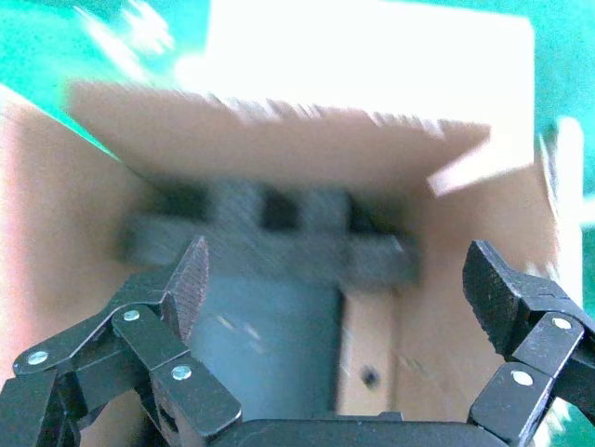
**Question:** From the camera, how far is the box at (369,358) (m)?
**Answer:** 0.422 m

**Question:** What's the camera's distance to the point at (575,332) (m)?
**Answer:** 0.092 m

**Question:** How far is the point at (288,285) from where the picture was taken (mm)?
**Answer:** 426 mm

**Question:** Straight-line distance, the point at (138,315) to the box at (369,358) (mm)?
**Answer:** 362 mm

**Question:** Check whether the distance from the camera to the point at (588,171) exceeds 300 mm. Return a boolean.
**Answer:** True

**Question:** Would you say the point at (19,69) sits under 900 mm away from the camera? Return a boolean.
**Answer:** True

